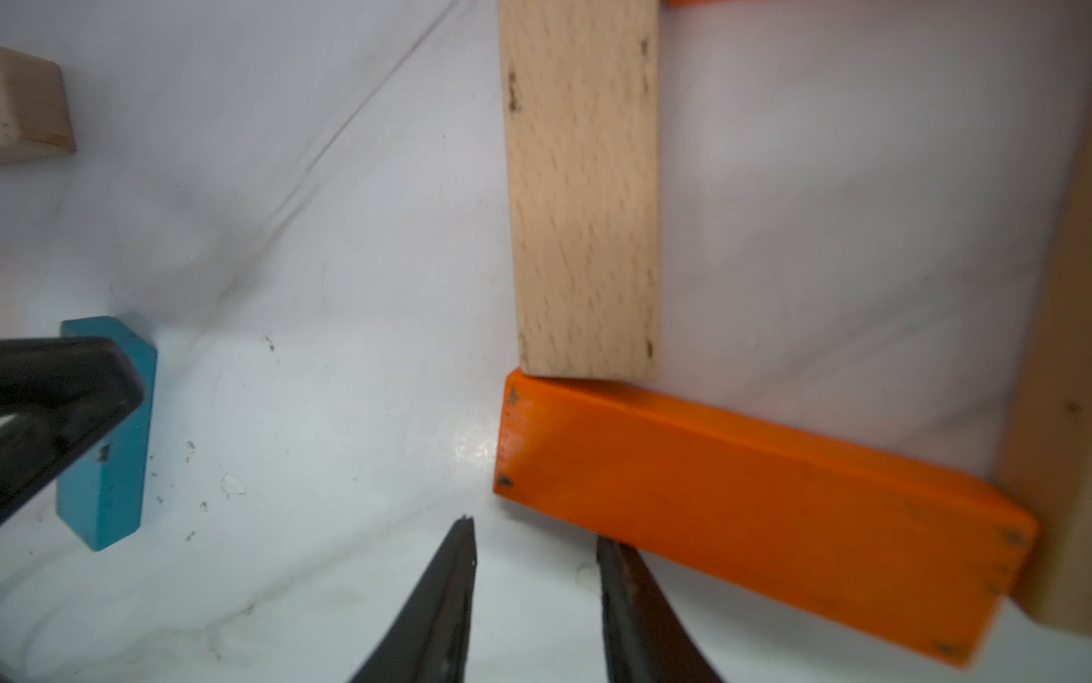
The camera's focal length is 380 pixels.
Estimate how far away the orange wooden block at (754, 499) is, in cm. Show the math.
Actual size ≈ 3.2 cm
Edge pixels: (725, 579), (782, 426)
Size in the image = √((782 - 725)² + (579 - 426)²) = 163 px
Distance = focal length × actual size / size in the image = 380 × 3.2 / 163 = 7.5 cm
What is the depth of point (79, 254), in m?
0.146
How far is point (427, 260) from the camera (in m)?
0.100
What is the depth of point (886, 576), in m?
0.070
